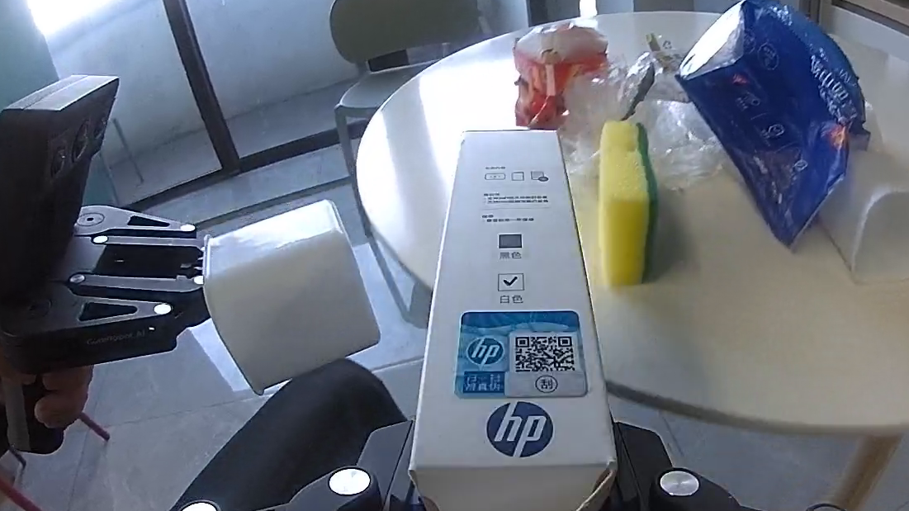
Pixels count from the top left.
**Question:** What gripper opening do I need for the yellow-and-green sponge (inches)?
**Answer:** 1

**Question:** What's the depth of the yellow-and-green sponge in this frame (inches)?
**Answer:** 9

